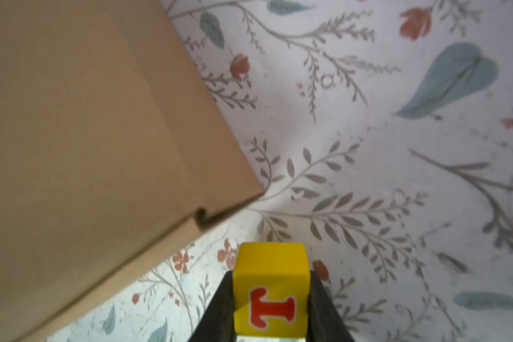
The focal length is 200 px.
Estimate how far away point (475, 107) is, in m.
0.077
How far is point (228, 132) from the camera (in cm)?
10.9
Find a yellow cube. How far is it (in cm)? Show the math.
Location: (272, 268)
Edges: (233, 289), (309, 290)
Apparent span = sqrt((309 - 233)^2 + (290 - 289)^2) = 76 px
Actual span: about 2.9 cm
Distance = focal length * actual span / apparent span = 200 * 2.9 / 76 = 7.6 cm
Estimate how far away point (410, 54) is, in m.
0.082
